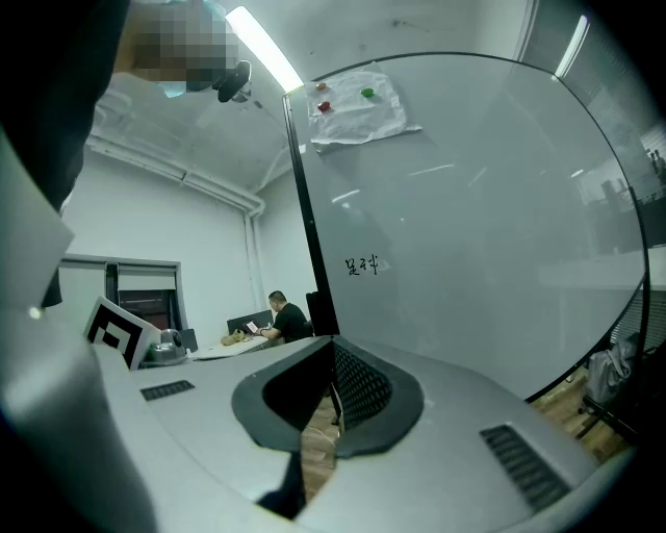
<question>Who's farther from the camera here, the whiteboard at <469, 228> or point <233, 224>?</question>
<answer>point <233, 224></answer>
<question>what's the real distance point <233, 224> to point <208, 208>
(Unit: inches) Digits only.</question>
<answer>19</answer>
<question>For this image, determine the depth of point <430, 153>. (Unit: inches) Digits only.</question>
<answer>8</answer>
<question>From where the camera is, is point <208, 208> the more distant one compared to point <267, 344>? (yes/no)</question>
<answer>Yes</answer>
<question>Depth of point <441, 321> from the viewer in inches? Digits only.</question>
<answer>8</answer>
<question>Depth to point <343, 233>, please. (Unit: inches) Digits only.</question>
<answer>10</answer>
